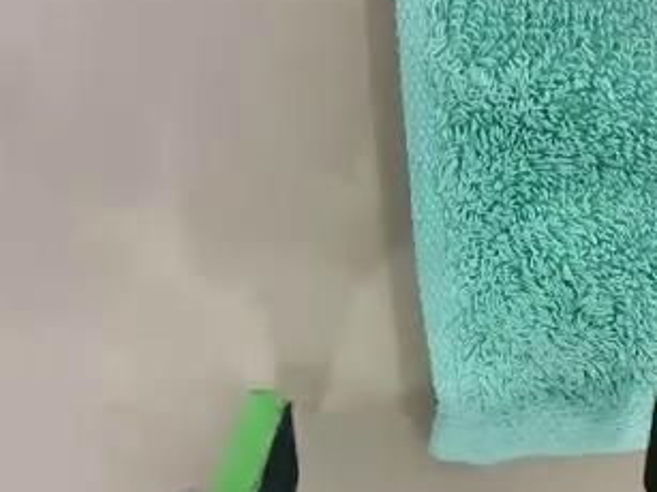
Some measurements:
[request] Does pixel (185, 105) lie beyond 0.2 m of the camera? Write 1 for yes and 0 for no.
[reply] 0
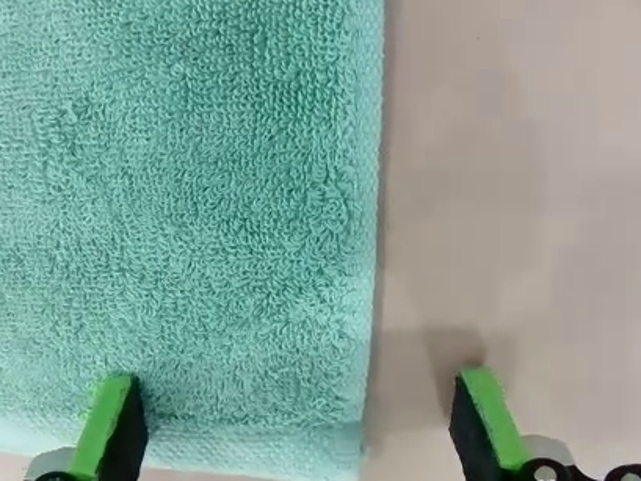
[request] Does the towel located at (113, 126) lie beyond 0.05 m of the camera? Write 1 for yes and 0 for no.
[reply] 1
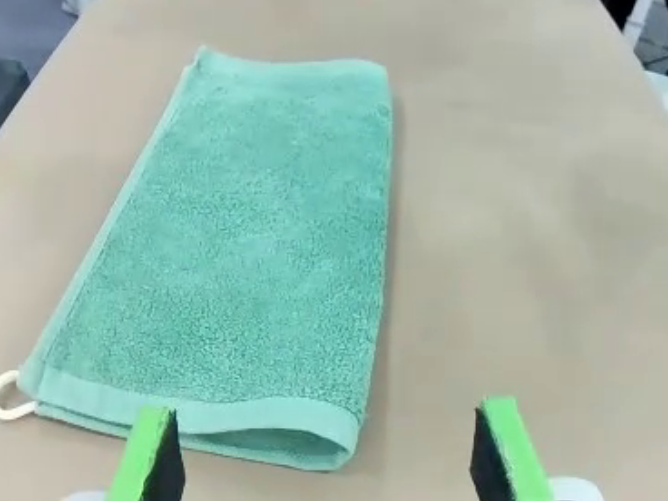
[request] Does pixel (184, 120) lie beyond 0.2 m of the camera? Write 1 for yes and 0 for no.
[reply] 1
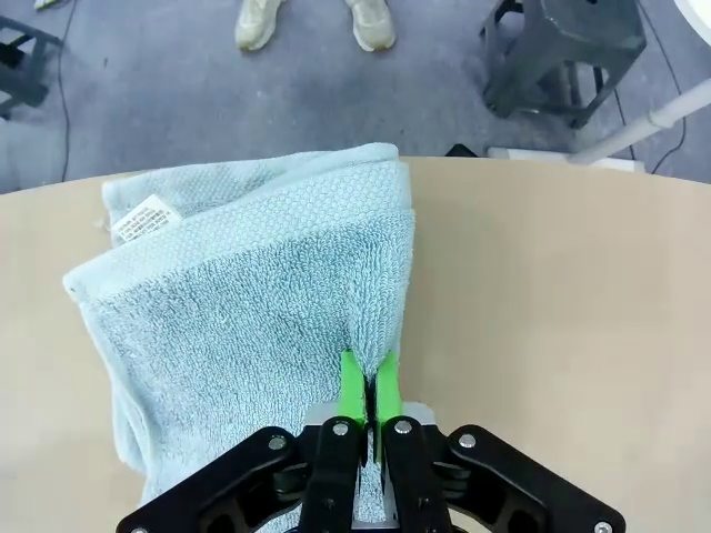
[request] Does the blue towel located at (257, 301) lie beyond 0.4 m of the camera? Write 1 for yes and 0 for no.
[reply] 0
